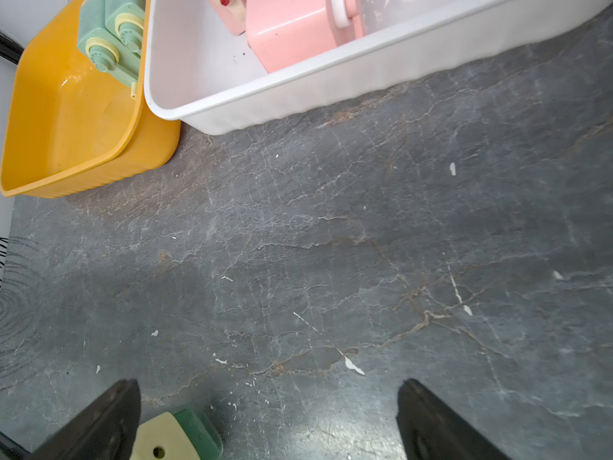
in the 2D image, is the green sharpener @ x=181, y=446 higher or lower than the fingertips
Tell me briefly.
The green sharpener @ x=181, y=446 is lower in the 2D image.
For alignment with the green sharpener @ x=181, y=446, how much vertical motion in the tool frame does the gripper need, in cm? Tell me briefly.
Looks like 15.0 cm down.
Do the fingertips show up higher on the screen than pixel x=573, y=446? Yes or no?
Yes.
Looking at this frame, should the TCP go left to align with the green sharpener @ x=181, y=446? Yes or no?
yes
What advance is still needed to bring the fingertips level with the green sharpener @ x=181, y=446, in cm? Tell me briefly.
Around 6.2 cm forward.
